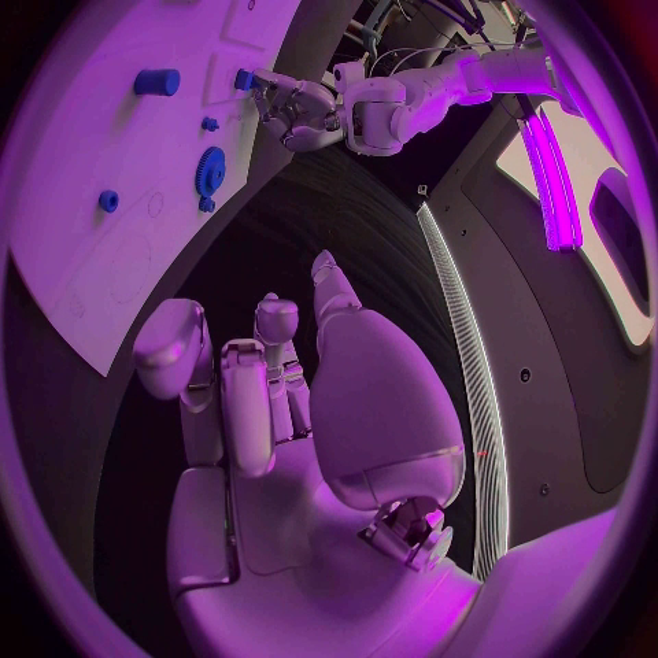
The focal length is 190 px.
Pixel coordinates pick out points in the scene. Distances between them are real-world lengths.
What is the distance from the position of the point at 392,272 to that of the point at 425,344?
20.01 inches

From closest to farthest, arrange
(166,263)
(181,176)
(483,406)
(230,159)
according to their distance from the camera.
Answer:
(181,176) < (166,263) < (230,159) < (483,406)

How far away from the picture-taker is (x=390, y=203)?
2064 millimetres

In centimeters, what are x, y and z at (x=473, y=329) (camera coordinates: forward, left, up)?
(141.2, -142.9, -1.1)

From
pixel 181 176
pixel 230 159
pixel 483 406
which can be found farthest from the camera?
pixel 483 406

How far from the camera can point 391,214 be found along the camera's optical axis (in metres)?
1.903

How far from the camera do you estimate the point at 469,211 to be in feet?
5.369

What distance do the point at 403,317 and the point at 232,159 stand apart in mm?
1179

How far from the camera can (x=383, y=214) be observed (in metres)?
1.760

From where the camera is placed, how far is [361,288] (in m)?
1.063

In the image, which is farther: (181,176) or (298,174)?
(298,174)

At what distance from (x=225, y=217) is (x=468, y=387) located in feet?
6.261

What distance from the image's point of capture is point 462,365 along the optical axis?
4.674ft

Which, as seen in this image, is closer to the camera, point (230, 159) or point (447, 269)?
point (230, 159)

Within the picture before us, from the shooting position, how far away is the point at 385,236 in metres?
1.551

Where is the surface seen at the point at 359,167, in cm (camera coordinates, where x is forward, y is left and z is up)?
(212.4, -48.9, 175.8)

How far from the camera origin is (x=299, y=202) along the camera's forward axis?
1121mm

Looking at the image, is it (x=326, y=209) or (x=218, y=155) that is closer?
(x=218, y=155)

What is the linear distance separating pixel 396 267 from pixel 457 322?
34.24 inches

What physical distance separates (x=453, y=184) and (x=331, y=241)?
2343 millimetres

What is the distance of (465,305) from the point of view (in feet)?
5.096

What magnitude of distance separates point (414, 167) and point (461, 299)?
1.788 metres

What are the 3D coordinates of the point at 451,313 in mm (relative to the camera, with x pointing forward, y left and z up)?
(1684, -1364, 128)
